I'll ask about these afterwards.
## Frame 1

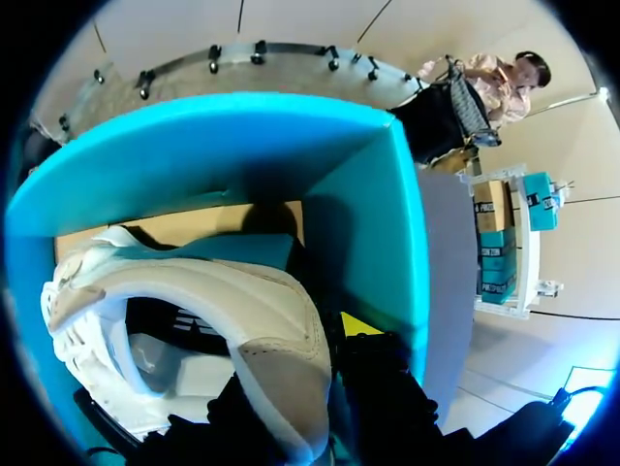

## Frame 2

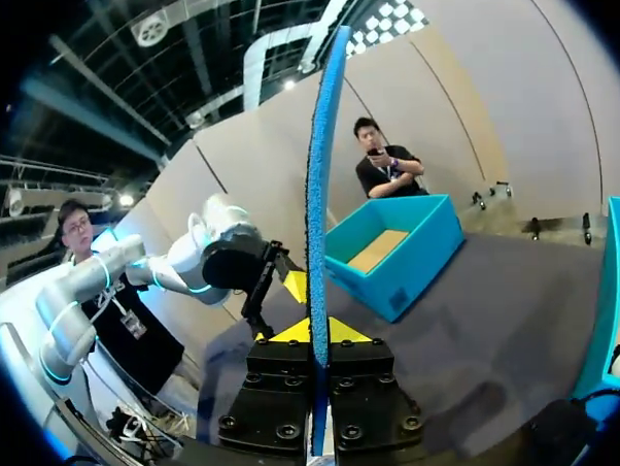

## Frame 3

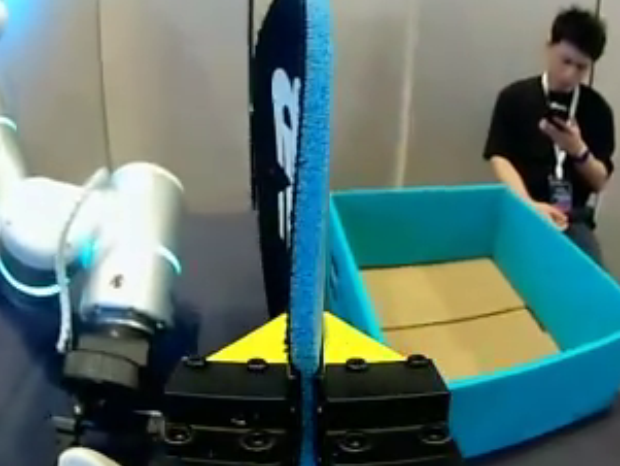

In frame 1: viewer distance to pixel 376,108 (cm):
119
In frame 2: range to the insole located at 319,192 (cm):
8
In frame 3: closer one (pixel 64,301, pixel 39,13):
pixel 64,301
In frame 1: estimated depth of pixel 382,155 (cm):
7
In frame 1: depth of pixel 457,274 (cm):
28
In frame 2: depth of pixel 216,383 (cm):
55
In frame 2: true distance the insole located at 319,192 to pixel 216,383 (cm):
77
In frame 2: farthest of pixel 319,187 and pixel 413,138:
pixel 413,138
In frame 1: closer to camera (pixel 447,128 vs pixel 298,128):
pixel 298,128
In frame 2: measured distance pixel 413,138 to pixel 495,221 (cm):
106
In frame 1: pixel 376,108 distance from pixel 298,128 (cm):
147
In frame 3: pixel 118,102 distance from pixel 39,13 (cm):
58
